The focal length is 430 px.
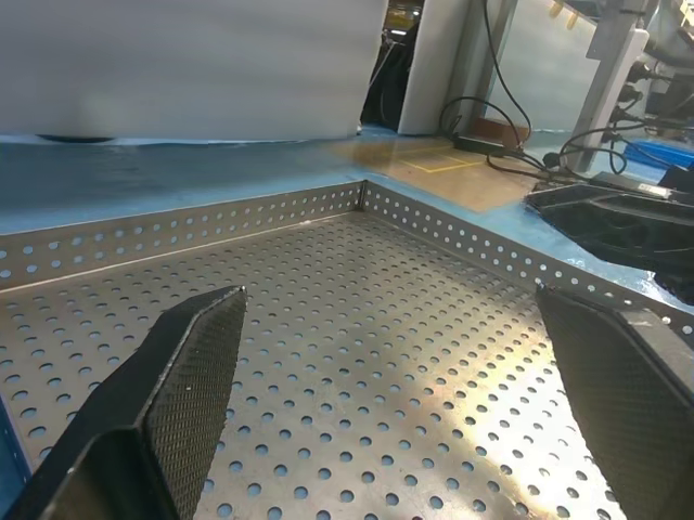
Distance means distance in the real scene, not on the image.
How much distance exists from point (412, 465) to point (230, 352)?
154 mm

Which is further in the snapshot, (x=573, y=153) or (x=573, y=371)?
(x=573, y=153)

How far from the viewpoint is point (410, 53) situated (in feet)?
3.398

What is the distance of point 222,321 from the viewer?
8.9cm

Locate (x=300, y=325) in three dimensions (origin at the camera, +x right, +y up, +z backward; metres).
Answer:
(-0.034, -0.046, -0.302)

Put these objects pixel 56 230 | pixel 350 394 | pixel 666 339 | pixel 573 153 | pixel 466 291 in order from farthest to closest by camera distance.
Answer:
pixel 573 153 > pixel 466 291 > pixel 56 230 > pixel 350 394 > pixel 666 339

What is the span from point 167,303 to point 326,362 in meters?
0.124

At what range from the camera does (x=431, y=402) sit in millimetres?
252

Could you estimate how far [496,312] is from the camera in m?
0.362

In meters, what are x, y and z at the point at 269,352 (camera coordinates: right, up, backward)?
(-0.051, -0.058, -0.270)

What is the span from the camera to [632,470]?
0.231ft

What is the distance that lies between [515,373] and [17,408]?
0.286 meters

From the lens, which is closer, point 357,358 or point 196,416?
point 196,416

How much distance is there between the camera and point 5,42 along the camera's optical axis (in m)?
0.506

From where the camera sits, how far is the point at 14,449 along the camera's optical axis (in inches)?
6.47

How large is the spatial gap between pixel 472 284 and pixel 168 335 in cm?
35.9

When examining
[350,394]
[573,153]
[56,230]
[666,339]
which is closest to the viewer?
[666,339]

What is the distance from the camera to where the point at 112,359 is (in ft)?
0.803

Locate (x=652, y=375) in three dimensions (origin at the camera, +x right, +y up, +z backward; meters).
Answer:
(0.047, -0.018, -0.065)

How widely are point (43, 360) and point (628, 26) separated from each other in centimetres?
110.1

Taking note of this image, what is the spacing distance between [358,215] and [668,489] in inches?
18.75

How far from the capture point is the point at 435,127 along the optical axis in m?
1.147

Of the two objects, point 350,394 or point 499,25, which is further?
point 499,25
